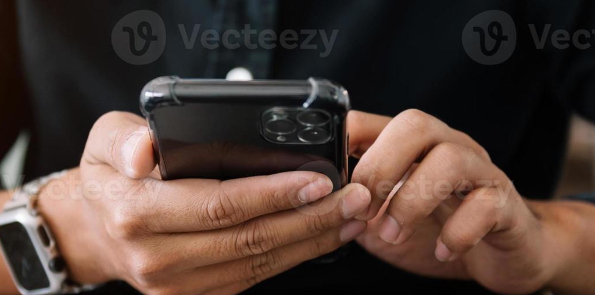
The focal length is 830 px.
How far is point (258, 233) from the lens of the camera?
0.49 metres

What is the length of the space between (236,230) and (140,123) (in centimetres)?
9

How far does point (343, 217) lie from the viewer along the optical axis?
48 centimetres

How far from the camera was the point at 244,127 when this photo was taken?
0.42 meters

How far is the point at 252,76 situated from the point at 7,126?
0.34 meters

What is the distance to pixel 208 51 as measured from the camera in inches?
35.7

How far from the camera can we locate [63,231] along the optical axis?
620 mm

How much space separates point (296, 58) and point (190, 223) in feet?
1.47

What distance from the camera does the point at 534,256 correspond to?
0.62 meters

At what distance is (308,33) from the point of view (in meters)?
0.90

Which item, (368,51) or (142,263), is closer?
(142,263)

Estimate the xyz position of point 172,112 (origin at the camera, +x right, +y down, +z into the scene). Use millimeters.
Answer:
(-61, -17, 405)

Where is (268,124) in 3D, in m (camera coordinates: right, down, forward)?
(-0.01, -0.01, 0.41)

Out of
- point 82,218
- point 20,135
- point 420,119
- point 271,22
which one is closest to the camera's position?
point 420,119

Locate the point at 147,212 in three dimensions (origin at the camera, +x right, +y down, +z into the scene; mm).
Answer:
(-87, 38, 477)

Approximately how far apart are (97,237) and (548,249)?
334 mm

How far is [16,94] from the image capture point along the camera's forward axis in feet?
3.36

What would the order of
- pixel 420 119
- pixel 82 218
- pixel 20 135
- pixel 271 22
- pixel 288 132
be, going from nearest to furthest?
1. pixel 288 132
2. pixel 420 119
3. pixel 82 218
4. pixel 271 22
5. pixel 20 135

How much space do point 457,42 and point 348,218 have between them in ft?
1.54

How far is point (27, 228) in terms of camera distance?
61 cm

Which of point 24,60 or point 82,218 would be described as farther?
point 24,60

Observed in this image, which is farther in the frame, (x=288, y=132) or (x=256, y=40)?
(x=256, y=40)

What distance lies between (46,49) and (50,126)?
0.09 meters
